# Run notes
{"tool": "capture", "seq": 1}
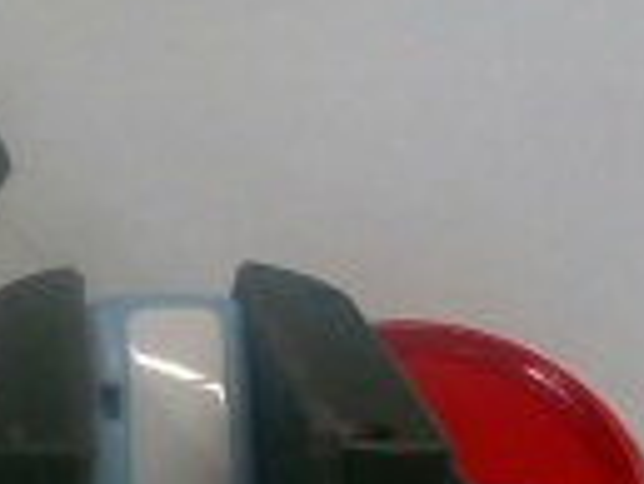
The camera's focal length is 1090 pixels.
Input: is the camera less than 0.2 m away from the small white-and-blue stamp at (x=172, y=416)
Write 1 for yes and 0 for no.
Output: 1
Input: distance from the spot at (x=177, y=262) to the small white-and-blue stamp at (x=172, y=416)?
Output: approx. 0.169 m
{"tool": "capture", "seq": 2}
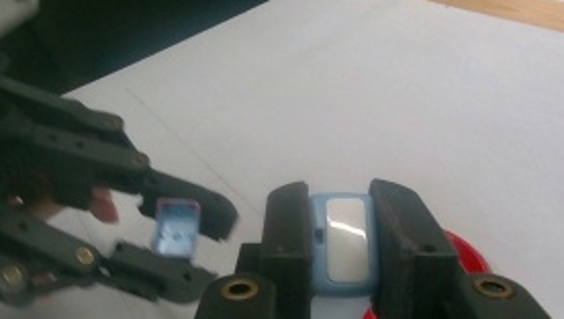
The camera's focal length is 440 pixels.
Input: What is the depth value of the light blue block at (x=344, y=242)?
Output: approx. 0.089 m
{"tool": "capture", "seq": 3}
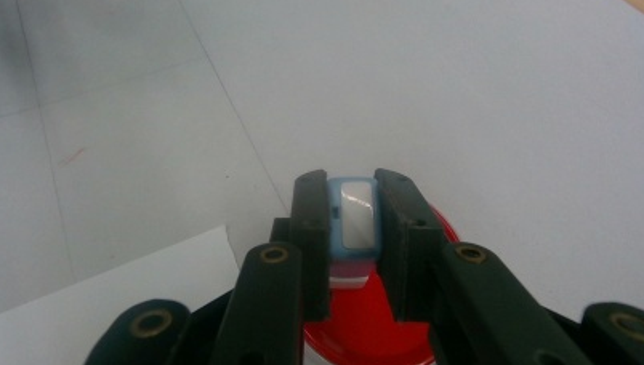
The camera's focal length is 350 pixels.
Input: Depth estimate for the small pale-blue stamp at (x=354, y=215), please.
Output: approx. 0.091 m
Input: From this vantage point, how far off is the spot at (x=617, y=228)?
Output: approx. 0.166 m
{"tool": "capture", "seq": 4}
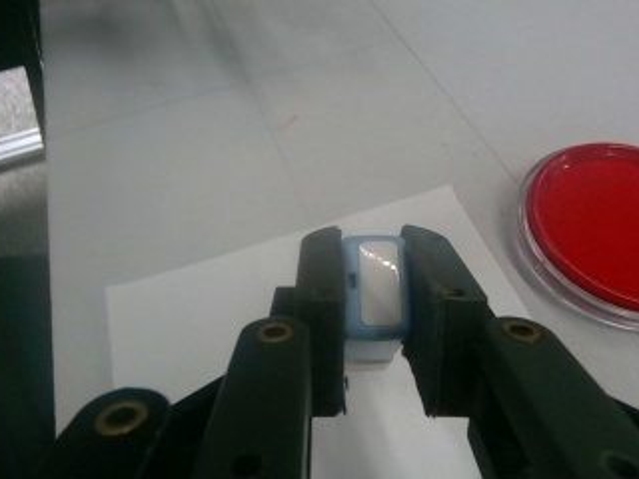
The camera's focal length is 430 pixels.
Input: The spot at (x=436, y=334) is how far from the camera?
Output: approx. 0.075 m
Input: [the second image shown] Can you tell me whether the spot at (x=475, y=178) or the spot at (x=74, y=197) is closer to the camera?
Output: the spot at (x=74, y=197)
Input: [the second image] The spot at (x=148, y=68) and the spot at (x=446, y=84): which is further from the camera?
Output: the spot at (x=148, y=68)
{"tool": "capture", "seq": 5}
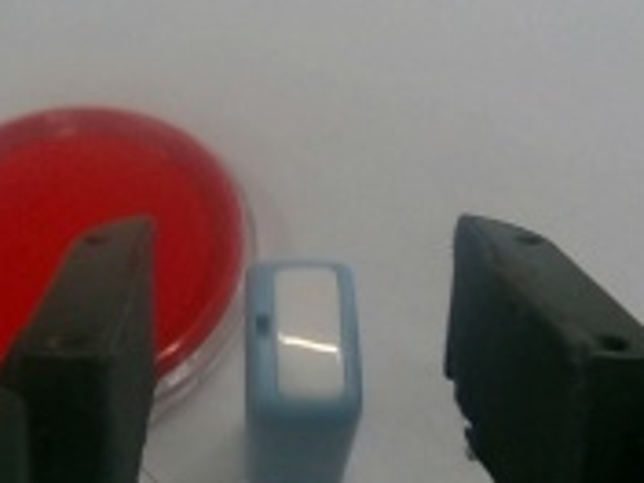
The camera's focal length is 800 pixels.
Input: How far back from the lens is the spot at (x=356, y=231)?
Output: approx. 0.182 m
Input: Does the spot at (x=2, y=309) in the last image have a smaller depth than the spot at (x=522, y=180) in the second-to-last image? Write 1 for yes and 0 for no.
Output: 1
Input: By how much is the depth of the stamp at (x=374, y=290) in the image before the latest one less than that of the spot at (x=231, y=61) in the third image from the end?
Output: 0.112 m
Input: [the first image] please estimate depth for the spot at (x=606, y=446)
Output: approx. 0.209 m
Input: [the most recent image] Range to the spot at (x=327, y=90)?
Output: approx. 0.209 m
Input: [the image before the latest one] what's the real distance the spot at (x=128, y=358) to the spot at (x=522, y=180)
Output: approx. 0.175 m
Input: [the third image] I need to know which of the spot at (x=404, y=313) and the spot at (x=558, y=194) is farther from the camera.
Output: the spot at (x=558, y=194)
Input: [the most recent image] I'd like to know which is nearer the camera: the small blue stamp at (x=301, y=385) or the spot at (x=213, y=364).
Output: the small blue stamp at (x=301, y=385)
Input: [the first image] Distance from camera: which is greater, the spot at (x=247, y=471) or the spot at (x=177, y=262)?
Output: the spot at (x=177, y=262)
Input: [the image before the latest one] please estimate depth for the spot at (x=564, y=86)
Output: approx. 0.218 m
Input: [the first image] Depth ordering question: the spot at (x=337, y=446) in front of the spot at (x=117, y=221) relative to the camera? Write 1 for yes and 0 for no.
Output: 1
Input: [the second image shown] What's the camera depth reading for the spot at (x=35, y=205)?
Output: approx. 0.208 m
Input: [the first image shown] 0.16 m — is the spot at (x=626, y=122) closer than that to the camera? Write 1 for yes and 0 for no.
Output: 0
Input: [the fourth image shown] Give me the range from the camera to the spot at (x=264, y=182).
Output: approx. 0.197 m
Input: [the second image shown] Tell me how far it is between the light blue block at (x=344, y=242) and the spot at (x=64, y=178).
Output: approx. 0.150 m
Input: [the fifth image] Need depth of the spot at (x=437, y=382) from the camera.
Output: approx. 0.162 m
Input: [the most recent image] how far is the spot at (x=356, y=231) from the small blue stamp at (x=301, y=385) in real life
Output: approx. 0.083 m
